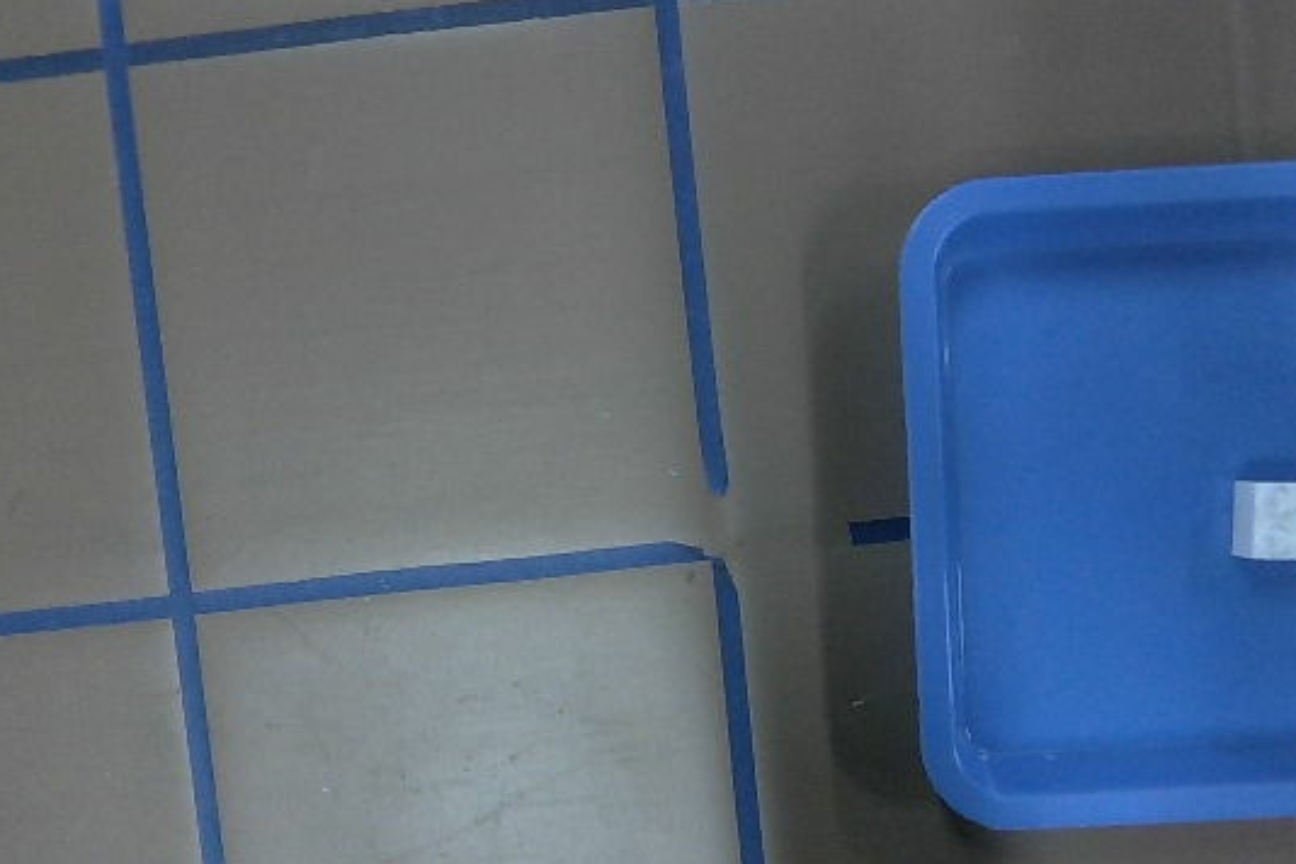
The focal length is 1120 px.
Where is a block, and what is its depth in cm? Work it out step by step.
Pixel: (1280, 518)
Opposite edges: (1281, 481), (1281, 559)
Apparent size = 559 - 481 = 78 px
Real size ~ 3.2 cm
Depth = focal length * real size / apparent size = 1120 * 3.2 / 78 = 45.9 cm
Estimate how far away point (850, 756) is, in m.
0.496
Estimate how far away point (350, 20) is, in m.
0.488
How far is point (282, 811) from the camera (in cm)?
50.4
